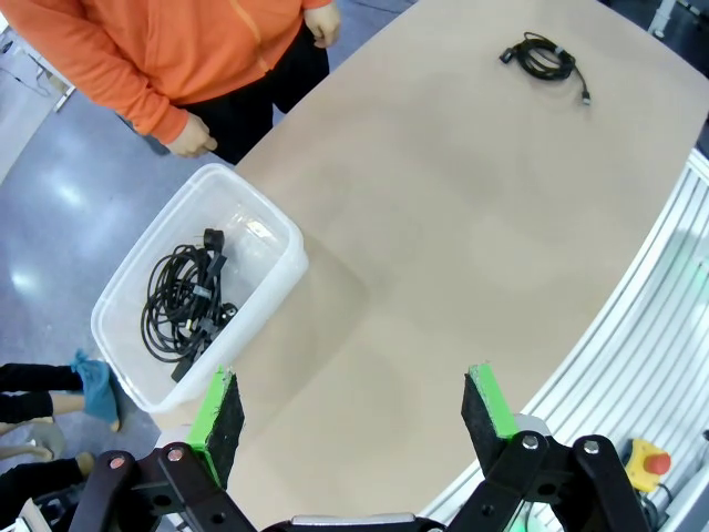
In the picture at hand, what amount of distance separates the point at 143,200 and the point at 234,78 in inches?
56.94

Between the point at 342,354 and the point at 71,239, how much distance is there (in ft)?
6.946

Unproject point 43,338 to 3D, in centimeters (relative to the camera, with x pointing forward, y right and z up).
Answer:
(180.1, -177.7, -37.7)

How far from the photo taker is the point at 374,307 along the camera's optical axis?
0.564 m

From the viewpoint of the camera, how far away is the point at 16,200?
2.164m

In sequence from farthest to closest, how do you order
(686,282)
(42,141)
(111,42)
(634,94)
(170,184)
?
(42,141) > (170,184) > (686,282) > (634,94) > (111,42)

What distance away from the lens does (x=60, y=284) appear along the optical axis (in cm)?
185.5

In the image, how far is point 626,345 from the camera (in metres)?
0.591

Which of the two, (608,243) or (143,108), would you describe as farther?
(143,108)

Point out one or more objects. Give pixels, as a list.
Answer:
- clear bin [256,207]

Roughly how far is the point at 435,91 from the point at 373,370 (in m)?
0.463

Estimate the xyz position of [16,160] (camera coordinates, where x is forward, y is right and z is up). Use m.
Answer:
(2.296, -2.693, 0.901)

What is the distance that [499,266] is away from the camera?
0.539 meters

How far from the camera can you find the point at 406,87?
0.638 meters

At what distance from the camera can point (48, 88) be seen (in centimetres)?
229.6

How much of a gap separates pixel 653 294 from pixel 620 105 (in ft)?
1.135

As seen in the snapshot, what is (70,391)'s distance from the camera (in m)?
1.454

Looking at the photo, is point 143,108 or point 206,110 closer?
point 143,108
